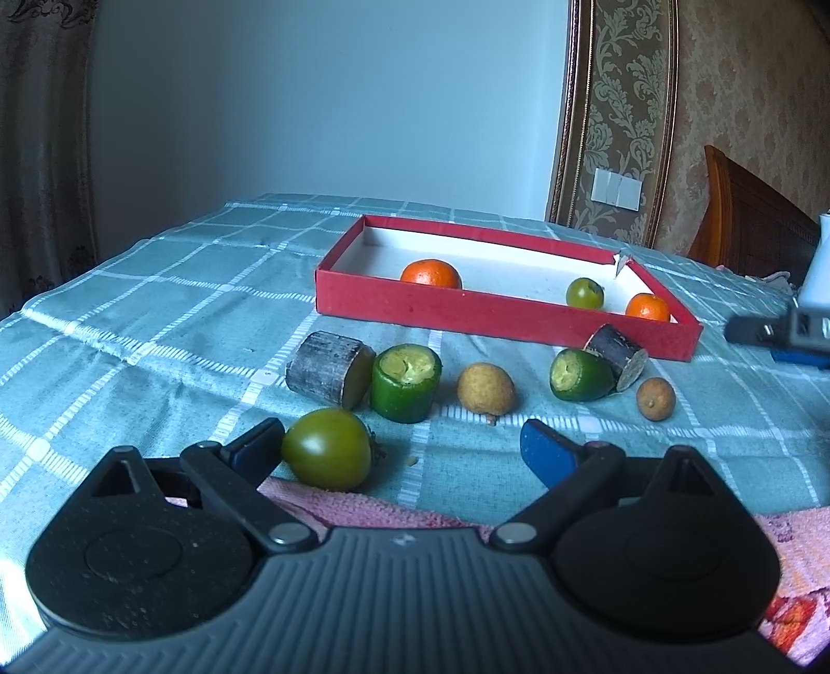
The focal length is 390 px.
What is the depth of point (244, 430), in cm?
16.6
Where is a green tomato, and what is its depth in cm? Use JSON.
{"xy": [327, 448], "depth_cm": 13.1}
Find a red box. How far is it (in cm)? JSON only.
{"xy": [517, 279], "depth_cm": 37.8}
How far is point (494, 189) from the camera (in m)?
0.930
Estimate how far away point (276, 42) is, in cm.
69.0
